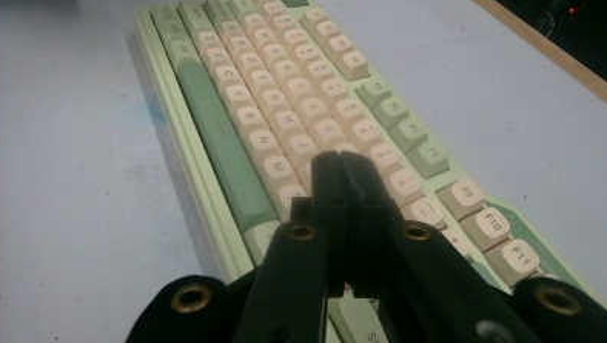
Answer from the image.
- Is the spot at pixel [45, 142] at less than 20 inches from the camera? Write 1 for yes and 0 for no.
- 1
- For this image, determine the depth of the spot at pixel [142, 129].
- 8.1 inches
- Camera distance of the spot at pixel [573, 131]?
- 11.5 inches
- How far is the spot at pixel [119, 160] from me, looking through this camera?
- 7.5 inches
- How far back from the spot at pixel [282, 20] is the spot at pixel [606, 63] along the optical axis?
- 46.2 inches
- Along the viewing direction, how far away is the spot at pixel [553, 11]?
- 58.8 inches
